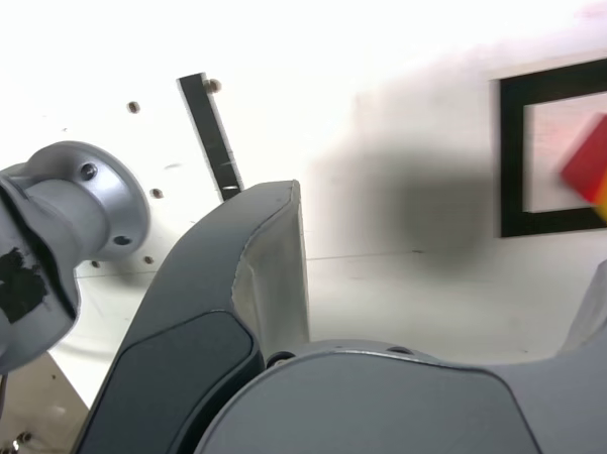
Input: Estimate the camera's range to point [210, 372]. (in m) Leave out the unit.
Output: 0.064
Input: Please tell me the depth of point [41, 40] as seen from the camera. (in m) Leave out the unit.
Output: 0.261
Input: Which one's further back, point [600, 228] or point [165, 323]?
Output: point [600, 228]
